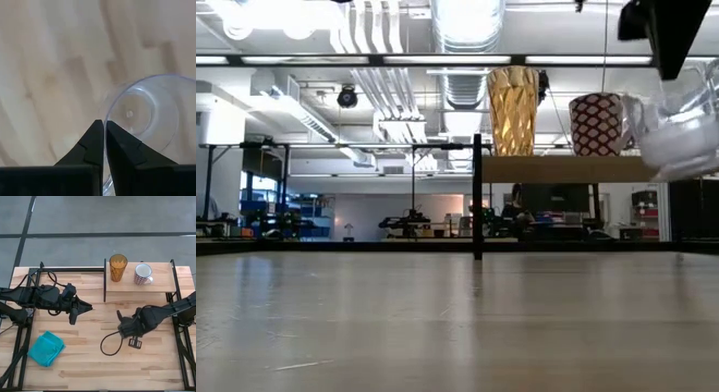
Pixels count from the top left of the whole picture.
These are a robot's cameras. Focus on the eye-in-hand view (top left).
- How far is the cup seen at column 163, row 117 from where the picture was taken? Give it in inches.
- 11.5 in
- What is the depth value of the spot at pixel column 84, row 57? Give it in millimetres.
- 251 mm
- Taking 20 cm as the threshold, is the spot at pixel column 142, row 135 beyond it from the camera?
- yes
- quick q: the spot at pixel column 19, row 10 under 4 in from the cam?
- no
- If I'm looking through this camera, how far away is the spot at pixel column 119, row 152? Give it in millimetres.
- 77 mm
